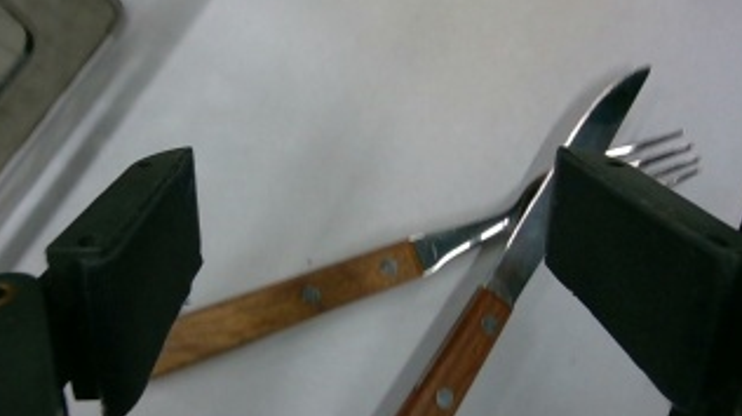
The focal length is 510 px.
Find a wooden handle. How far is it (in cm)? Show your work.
Position in the image: (266, 311)
Opposite edges: (274, 286), (289, 326)
Apparent size = sqrt((289 - 274)^2 + (326 - 286)^2) = 43 px
Physical size ≈ 1.3 cm
Depth = focal length * physical size / apparent size = 510 * 1.3 / 43 = 15.4 cm
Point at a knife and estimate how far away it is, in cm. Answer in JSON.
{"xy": [435, 396], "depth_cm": 16.1}
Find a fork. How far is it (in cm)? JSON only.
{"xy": [219, 327], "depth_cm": 16.2}
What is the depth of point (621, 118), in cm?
18.9
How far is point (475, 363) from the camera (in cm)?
16.4
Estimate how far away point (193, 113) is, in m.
0.190
